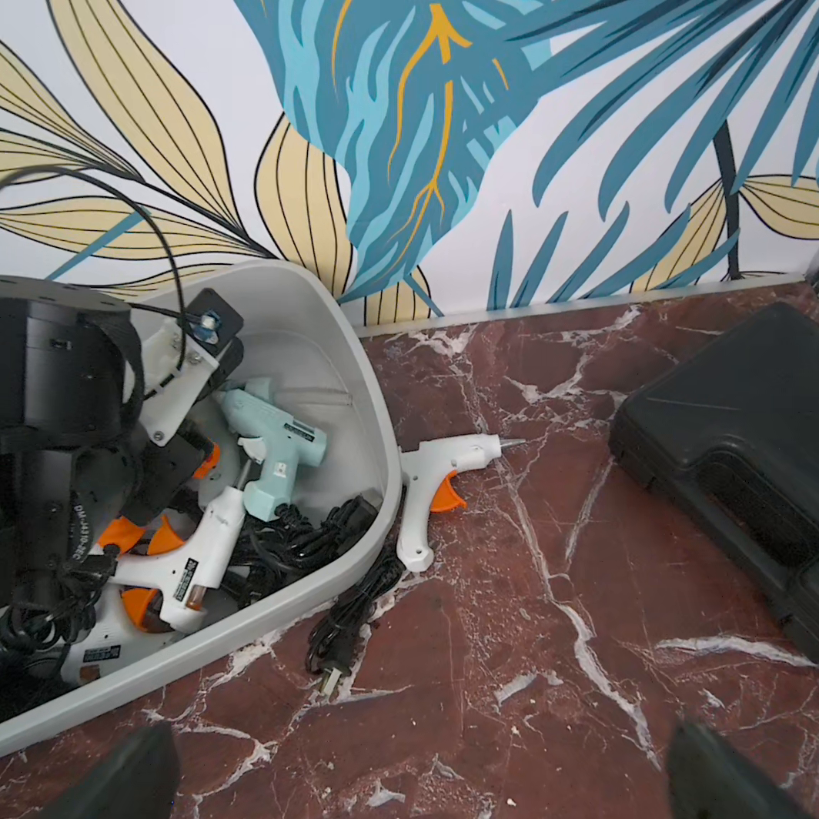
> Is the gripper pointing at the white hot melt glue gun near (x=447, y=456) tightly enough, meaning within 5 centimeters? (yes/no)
no
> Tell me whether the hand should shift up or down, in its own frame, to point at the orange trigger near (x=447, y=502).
down
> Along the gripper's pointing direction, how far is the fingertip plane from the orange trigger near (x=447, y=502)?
31.4 centimeters
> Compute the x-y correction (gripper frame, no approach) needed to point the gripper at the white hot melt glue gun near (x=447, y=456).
2.3 centimeters to the right, then 11.4 centimeters down
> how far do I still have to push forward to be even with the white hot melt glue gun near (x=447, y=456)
34.0 centimeters
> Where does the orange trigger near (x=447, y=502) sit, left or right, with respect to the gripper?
right
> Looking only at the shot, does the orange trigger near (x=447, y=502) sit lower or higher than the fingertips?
higher
